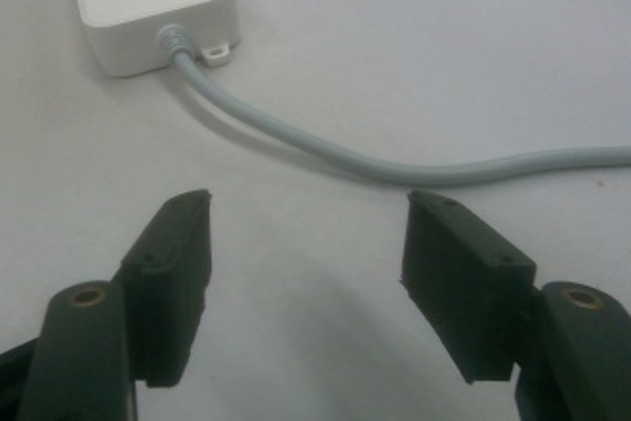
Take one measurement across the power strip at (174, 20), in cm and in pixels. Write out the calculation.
True size ≈ 6.8 cm
Edges: (82, 20), (237, 20)
Size in pixels = 237 - 82 = 155 px
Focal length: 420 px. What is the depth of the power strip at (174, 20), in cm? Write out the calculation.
Depth = focal length × true size / size in pixels = 420 × 6.8 / 155 = 18.4 cm
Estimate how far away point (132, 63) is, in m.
0.192
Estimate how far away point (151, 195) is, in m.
0.159
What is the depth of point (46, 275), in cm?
14.1
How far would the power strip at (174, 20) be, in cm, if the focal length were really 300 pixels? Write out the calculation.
Depth = focal length × true size / size in pixels = 300 × 6.8 / 155 = 13.2 cm
